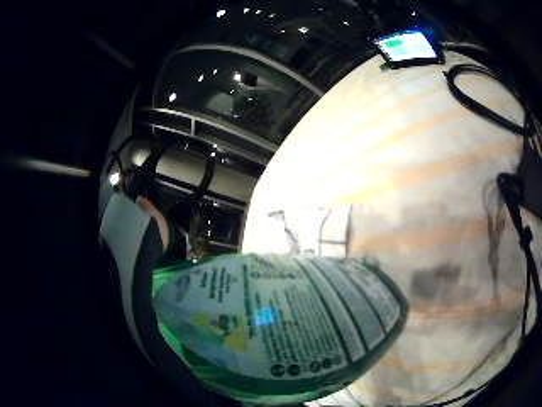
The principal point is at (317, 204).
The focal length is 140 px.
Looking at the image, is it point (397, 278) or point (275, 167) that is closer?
point (397, 278)

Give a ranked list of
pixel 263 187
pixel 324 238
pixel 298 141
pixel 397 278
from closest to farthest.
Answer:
pixel 397 278
pixel 324 238
pixel 298 141
pixel 263 187

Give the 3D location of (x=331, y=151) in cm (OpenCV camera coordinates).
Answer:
(2.6, -10.2, 25.3)

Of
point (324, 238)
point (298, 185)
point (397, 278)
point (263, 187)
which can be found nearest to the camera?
point (397, 278)

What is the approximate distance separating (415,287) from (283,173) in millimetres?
415

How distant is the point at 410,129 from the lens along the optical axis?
0.433 ft

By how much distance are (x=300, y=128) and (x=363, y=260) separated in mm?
494

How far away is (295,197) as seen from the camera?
11.79 inches

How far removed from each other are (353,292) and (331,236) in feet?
0.331

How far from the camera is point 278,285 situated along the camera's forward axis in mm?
66

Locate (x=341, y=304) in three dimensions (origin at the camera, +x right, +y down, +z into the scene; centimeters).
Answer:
(1.3, 5.7, 6.5)

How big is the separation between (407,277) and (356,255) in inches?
2.47

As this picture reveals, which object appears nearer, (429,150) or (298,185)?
(429,150)

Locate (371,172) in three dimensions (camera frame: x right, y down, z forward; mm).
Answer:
(69, -42, 166)

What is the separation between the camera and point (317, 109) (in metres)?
0.414

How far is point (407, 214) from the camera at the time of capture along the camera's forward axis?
0.383ft

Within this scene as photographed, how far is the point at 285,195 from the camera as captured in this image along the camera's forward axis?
0.346 m

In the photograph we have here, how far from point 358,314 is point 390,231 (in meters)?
0.089

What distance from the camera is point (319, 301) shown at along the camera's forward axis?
0.064 m

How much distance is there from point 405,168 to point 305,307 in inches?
6.12

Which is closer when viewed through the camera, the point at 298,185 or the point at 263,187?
the point at 298,185

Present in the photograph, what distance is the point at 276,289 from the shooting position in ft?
0.210

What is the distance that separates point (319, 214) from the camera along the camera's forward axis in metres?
0.212
